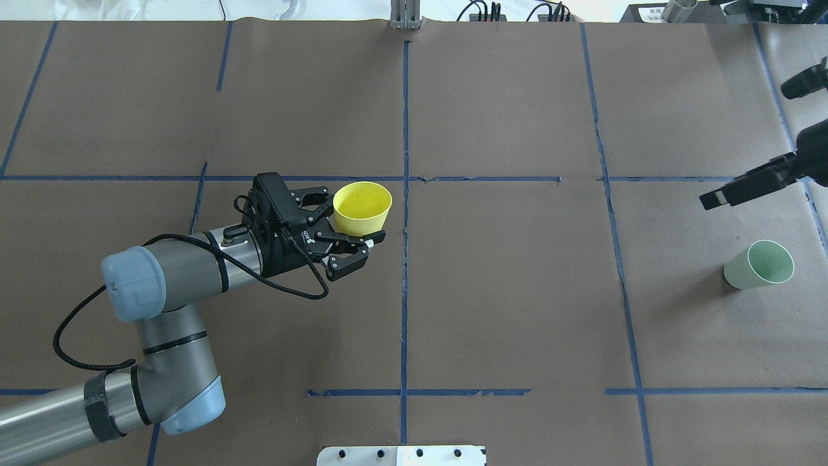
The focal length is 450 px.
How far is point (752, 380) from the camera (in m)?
0.767
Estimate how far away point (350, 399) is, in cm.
75.2
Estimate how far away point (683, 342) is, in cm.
79.0
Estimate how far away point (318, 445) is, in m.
0.726
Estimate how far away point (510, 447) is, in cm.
72.9
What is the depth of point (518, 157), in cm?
91.6
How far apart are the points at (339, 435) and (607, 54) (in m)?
0.954
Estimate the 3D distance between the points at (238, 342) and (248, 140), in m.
0.406
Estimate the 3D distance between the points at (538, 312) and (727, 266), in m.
0.355
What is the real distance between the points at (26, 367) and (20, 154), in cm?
42.9
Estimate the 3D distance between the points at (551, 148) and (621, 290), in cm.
31.3
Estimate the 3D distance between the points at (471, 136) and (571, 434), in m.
0.579
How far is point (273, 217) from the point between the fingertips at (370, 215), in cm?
19.2
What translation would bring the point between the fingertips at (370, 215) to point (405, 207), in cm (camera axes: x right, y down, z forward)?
4.6, -2.4, 20.9
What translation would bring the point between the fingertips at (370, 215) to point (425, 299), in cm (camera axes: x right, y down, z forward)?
8.5, 14.5, 15.5
